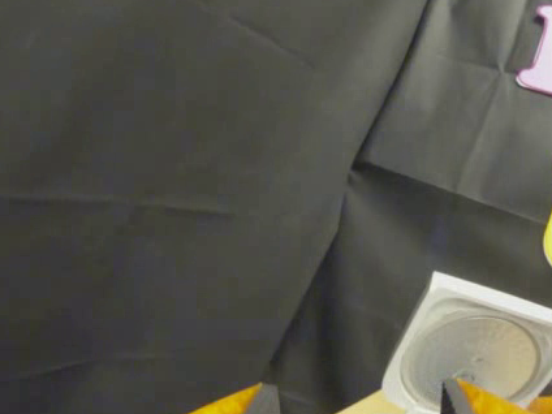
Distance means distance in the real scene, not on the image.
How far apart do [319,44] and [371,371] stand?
985 mm

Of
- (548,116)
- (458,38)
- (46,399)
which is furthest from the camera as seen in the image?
(458,38)

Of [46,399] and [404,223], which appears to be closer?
[46,399]

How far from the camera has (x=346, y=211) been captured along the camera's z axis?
119.1 centimetres

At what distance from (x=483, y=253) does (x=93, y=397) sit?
1.006 meters

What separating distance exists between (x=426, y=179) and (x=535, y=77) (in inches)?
19.00

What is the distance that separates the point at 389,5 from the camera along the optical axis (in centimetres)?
110.8

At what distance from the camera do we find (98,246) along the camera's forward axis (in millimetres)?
692

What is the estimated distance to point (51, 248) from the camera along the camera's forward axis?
0.625 metres

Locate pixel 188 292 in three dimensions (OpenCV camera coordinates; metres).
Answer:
(-0.196, 0.206, 0.876)

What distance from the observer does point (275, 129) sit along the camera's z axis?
93.1 centimetres

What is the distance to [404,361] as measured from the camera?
55.8 cm

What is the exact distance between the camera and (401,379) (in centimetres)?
56.4

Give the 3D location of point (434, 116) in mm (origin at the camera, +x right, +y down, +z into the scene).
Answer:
(452, -306, 1126)

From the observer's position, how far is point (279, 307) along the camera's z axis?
110.7cm

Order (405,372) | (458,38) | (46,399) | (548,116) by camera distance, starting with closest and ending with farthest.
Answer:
(405,372)
(46,399)
(548,116)
(458,38)

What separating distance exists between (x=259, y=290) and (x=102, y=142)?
583 millimetres

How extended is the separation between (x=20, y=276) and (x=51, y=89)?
333mm

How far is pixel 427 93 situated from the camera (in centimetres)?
115.7

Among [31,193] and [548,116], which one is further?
[548,116]

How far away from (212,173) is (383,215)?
0.526 m

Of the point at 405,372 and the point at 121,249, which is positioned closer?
the point at 405,372

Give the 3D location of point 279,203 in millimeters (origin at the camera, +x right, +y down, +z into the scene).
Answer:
(7, -9, 1009)
